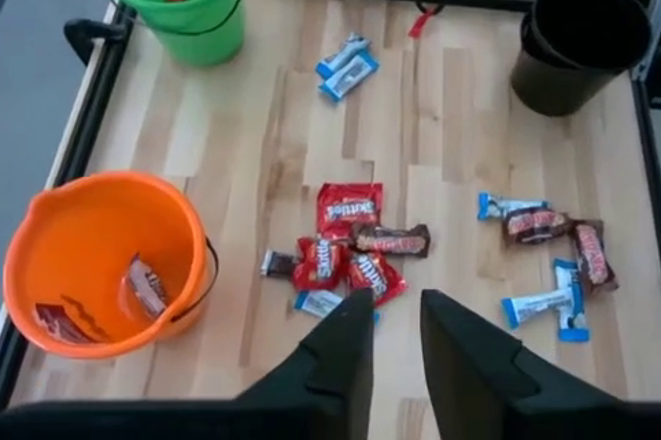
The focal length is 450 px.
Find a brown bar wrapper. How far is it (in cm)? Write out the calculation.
Location: (595, 272)
Endpoints: (584, 220), (601, 290)
Size in the image = √((601 - 584)² + (290 - 220)²) = 72 px
Physical size ≈ 8.6 cm
Depth = focal length × physical size / size in the image = 450 × 8.6 / 72 = 53.8 cm
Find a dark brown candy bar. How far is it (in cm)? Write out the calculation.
Location: (373, 239)
Endpoints: (351, 240), (429, 240)
Size in the image = 429 - 351 = 78 px
Physical size ≈ 9.2 cm
Depth = focal length × physical size / size in the image = 450 × 9.2 / 78 = 53.1 cm
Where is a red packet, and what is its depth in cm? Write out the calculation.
Location: (349, 200)
Endpoints: (317, 211), (379, 211)
Size in the image = 379 - 317 = 62 px
Physical size ≈ 7.5 cm
Depth = focal length × physical size / size in the image = 450 × 7.5 / 62 = 54.4 cm
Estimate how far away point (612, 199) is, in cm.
57.4
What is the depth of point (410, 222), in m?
0.55
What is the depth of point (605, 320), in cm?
51.8
